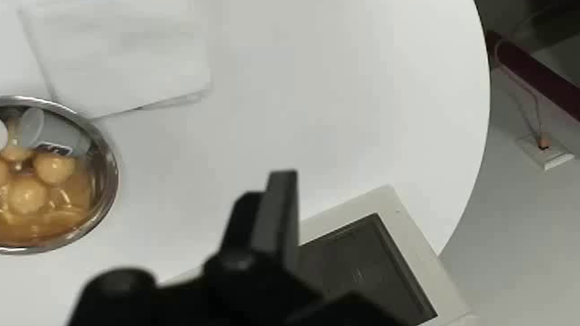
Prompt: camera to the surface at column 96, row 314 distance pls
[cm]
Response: 10 cm

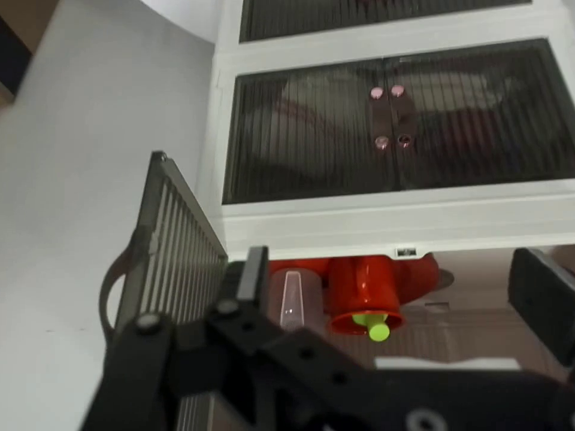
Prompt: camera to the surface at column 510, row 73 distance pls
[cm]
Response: 51 cm

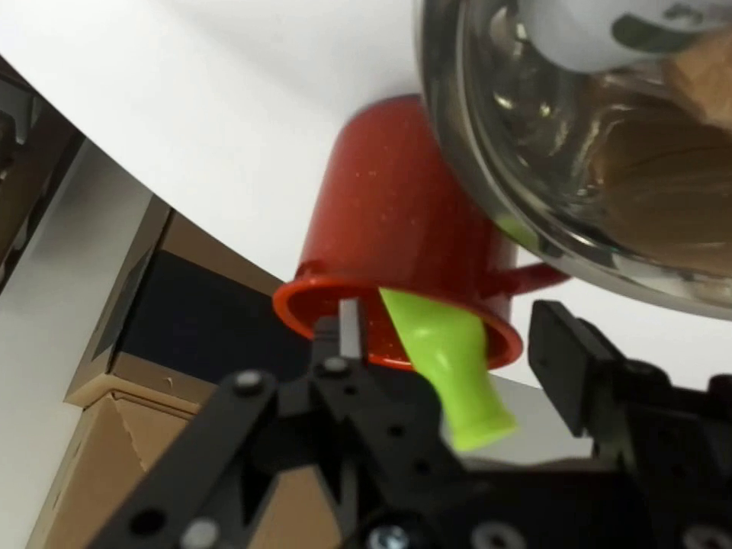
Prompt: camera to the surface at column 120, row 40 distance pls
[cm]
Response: 21 cm

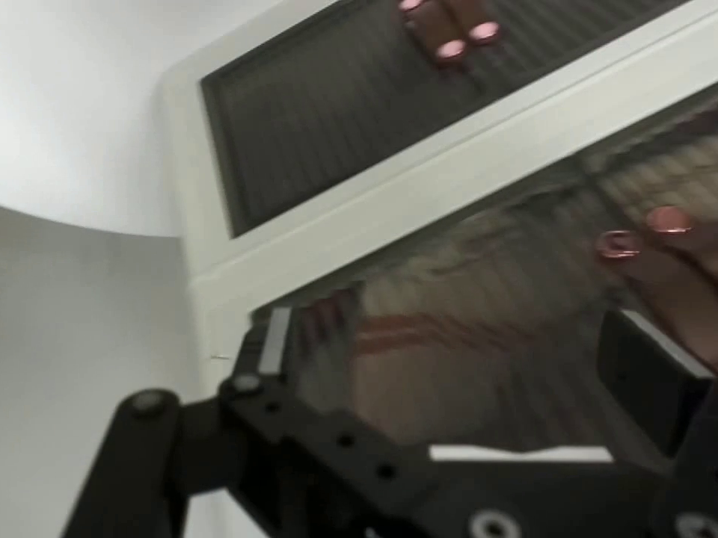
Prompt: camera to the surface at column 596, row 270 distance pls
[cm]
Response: 26 cm

